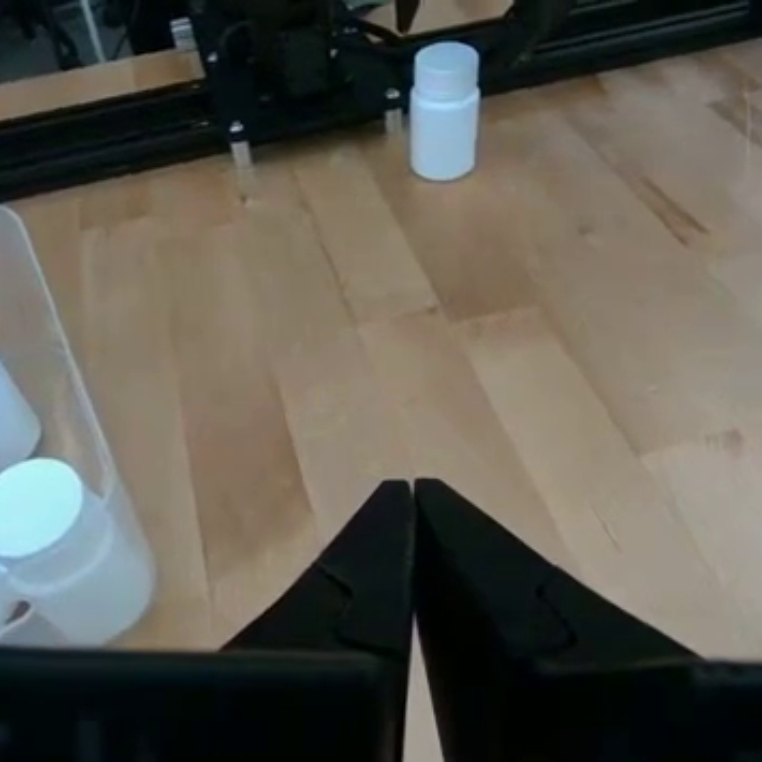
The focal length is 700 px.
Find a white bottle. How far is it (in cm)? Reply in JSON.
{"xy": [445, 95], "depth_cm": 39.3}
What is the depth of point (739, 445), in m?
0.296
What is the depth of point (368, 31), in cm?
49.8
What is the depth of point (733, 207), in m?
0.394
